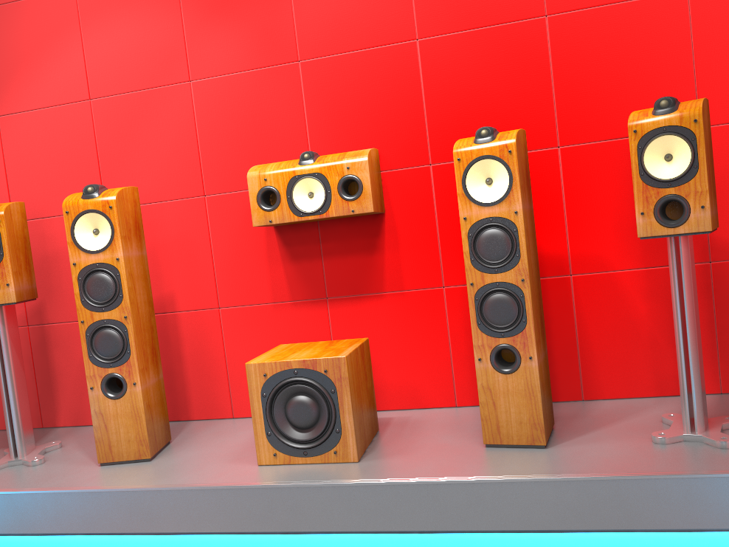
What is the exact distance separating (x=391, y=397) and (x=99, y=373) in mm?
1159

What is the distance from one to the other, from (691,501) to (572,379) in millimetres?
839

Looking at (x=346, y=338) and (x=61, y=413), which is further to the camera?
(x=61, y=413)

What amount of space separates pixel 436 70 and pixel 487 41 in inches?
8.7

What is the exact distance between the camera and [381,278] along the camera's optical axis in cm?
273

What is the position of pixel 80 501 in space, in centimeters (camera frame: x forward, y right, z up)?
(221, -96, -77)

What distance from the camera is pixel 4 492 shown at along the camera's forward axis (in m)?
2.28

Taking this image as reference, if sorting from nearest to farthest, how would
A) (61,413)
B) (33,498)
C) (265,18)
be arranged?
(33,498)
(265,18)
(61,413)

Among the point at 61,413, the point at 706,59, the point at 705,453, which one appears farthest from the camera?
the point at 61,413

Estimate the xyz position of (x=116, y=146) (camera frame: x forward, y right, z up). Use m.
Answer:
(2.95, -1.12, 0.57)

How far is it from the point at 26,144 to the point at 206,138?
92 cm

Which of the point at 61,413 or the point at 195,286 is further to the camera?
the point at 61,413

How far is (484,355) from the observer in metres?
2.15

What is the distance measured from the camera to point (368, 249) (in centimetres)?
273

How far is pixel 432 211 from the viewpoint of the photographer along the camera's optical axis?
2.66 meters

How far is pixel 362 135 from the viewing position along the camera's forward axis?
2.70 metres

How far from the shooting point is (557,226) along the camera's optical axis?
256cm

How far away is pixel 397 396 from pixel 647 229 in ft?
4.04

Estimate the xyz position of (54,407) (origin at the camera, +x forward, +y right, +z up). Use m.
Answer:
(3.13, -1.49, -0.65)

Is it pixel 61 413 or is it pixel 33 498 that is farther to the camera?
pixel 61 413

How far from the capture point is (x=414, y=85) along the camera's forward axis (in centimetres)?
264

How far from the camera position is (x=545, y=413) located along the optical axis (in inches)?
84.4

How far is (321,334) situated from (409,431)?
0.60 meters
